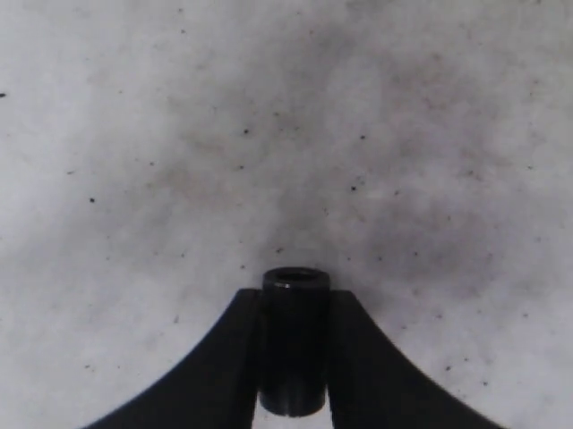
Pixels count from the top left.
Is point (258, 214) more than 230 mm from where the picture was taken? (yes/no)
no
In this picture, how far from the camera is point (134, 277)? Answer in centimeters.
Maybe 12.7 cm.
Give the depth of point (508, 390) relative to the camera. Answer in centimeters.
The depth is 13.9 cm.
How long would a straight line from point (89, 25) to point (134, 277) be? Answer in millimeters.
Approximately 68 mm.
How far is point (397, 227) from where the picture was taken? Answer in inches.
Estimated at 4.9 in.
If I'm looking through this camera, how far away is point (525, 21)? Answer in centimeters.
About 11.2 cm.
